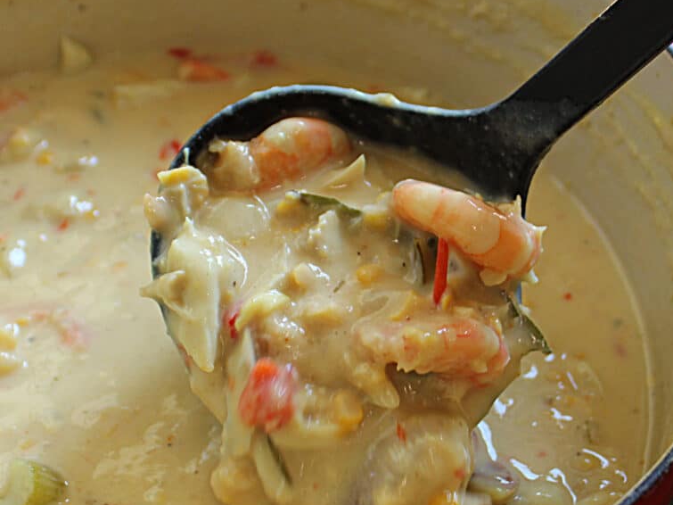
The camera depth at the shrimp at (438,345) is 40.1 cm.
The real width of the shrimp at (438,345) is roughly 1.5 cm.
The segment joining the shrimp at (438,345) and the red pepper piece at (268,395) has a length of 4.3 cm.
The real width of the red pepper piece at (268,395) is roughly 1.2 cm.
